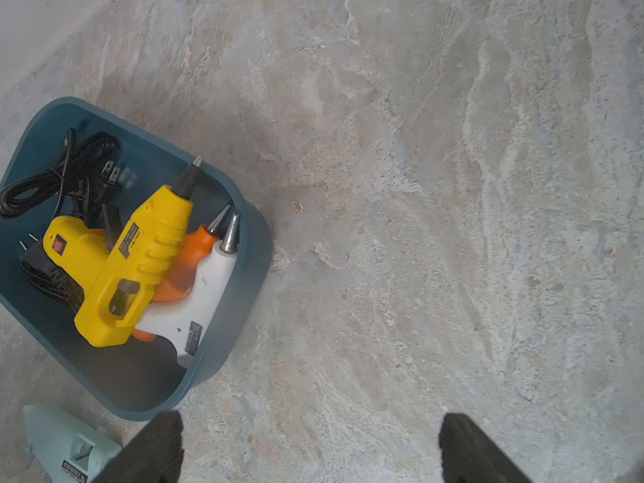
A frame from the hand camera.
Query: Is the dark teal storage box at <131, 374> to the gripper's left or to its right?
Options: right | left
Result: left
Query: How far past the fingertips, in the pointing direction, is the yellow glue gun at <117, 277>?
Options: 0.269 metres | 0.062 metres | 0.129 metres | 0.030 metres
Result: 0.129 metres
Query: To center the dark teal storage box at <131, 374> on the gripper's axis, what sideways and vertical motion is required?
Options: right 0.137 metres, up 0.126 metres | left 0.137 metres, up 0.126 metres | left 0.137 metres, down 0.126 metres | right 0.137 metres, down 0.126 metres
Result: left 0.137 metres, down 0.126 metres
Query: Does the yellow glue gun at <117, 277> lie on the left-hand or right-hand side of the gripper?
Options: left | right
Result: left
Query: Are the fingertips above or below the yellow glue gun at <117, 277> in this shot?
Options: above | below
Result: below
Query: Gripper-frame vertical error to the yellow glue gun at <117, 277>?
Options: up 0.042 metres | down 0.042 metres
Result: down 0.042 metres
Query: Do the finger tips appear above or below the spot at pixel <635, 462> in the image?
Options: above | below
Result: above
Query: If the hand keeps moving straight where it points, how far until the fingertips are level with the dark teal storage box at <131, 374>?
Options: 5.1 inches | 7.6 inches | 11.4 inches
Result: 5.1 inches
